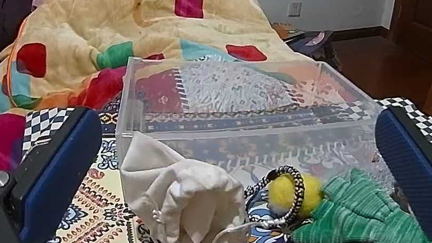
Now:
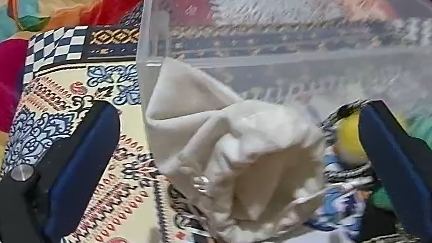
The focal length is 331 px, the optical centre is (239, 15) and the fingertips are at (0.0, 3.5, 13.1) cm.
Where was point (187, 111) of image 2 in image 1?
[149, 167]
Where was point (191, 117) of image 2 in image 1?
[152, 171]
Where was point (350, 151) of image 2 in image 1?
[277, 204]
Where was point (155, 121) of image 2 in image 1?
[127, 172]
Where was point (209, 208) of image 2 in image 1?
[163, 234]
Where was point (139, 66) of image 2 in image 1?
[117, 140]
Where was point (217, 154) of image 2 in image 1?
[167, 194]
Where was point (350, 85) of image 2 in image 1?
[289, 158]
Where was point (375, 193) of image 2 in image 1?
[293, 232]
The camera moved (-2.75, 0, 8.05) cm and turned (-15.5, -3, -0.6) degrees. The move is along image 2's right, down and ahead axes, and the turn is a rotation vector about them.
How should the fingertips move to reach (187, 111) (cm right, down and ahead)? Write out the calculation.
In image 1: (149, 167)
Lens distortion: too large to triangulate
Estimated depth ≈ 15.7 cm
Right of the camera ≈ -2.6 cm
Down from the camera ≈ 4.8 cm
Offset = (right, down, depth) - fingertips = (-2.6, 4.8, 15.7) - (0.0, 3.5, 13.1) = (-2.6, 1.3, 2.6) cm
Would closing now pinch that exact spot? no
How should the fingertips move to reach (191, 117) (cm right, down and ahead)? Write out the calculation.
In image 1: (152, 171)
Lens distortion: too large to triangulate
Estimated depth ≈ 14.7 cm
Right of the camera ≈ -2.2 cm
Down from the camera ≈ 4.8 cm
Offset = (right, down, depth) - fingertips = (-2.2, 4.8, 14.7) - (0.0, 3.5, 13.1) = (-2.2, 1.3, 1.6) cm
Would closing now pinch that exact spot? maybe
